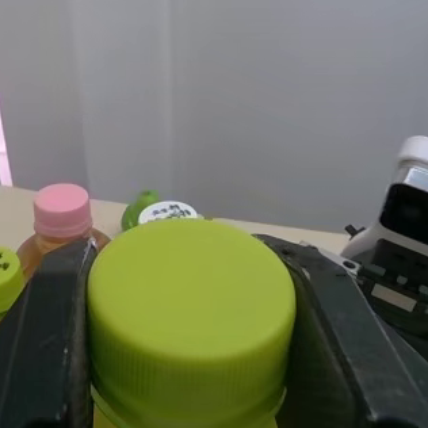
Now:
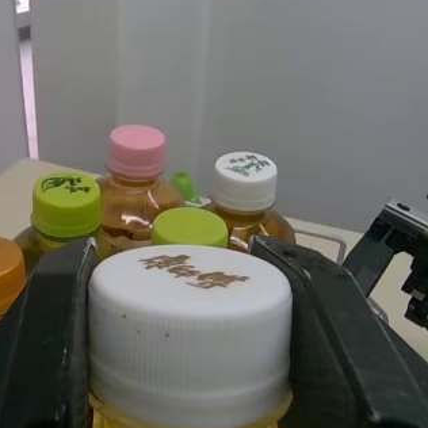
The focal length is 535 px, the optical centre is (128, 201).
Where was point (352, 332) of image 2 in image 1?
on the gripper
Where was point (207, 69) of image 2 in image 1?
[170, 79]
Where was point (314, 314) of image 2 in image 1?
on the gripper
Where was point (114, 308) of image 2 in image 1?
moved
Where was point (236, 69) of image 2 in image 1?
[198, 76]
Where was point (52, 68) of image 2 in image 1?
[15, 93]
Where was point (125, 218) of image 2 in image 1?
hidden
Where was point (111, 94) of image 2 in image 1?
[76, 113]
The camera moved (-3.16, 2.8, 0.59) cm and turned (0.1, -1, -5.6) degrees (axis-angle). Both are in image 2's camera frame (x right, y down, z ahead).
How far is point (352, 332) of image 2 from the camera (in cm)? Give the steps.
Match in image 1: it moves with the camera, so can't triangulate
Depth by eye ≈ 6.6 cm
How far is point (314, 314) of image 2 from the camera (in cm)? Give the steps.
Match in image 1: it moves with the camera, so can't triangulate
Depth by eye ≈ 7.1 cm
